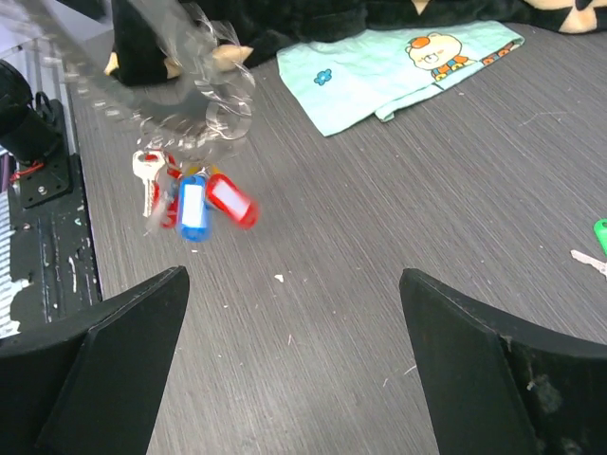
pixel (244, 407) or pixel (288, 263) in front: pixel (244, 407)
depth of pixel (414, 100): 46.2 centimeters
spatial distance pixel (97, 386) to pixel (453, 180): 40.0 centimeters
